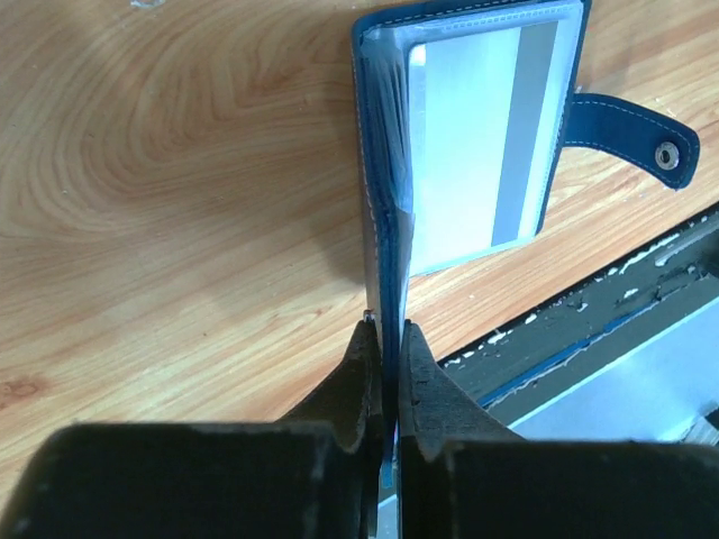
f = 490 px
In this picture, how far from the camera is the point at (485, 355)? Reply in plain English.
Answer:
The point at (485, 355) sits about 0.275 m away.
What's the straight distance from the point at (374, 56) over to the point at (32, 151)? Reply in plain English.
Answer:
Around 0.086 m, point to point.
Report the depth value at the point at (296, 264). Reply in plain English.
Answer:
I'd estimate 0.174 m.
